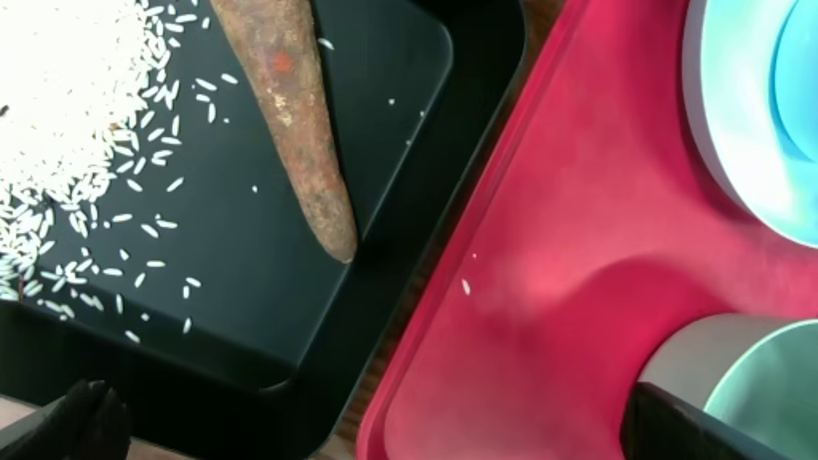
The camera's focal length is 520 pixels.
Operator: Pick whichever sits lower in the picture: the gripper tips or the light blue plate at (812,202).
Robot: The gripper tips
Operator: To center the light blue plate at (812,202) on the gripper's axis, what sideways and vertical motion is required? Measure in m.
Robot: 0.211 meters to the right, then 0.026 meters down
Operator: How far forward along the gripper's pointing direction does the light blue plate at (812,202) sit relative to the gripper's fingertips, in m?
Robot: Approx. 0.158 meters
